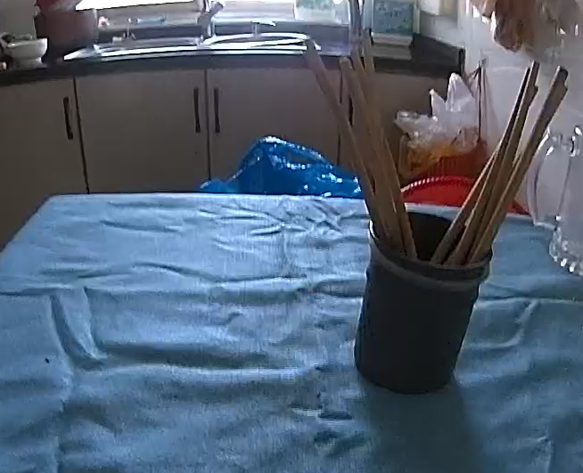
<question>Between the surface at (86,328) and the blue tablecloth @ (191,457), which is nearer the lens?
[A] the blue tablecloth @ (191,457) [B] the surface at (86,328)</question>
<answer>A</answer>
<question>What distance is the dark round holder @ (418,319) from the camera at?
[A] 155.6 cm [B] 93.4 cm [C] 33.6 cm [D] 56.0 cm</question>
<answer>C</answer>
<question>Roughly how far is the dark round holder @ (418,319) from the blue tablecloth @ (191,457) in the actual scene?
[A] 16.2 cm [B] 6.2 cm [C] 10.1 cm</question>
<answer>A</answer>
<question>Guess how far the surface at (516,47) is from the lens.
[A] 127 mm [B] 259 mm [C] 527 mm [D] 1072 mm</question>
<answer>D</answer>
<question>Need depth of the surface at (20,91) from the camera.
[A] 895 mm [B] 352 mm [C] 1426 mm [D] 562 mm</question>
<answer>C</answer>
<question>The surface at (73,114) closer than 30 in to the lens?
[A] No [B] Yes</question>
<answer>A</answer>
